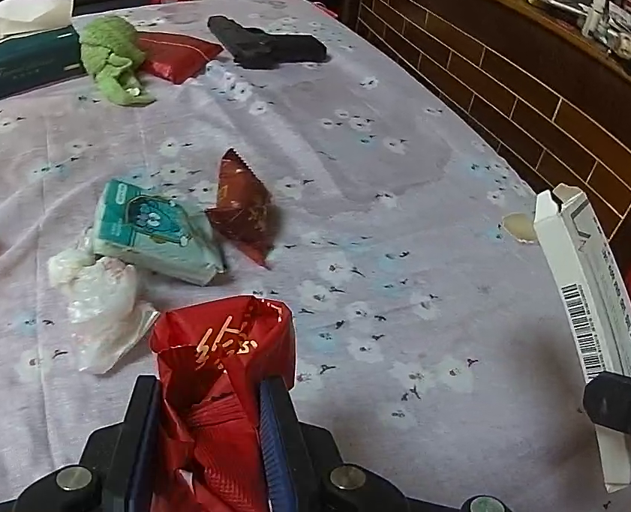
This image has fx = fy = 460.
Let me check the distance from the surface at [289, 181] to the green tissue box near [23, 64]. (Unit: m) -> Approximately 0.329 m
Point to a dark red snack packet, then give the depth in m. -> [243, 214], 0.281 m
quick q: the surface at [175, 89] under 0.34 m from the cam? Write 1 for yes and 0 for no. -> 0
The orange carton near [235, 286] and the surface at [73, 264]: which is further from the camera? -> No orange carton in this image
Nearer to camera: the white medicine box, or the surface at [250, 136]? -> The white medicine box
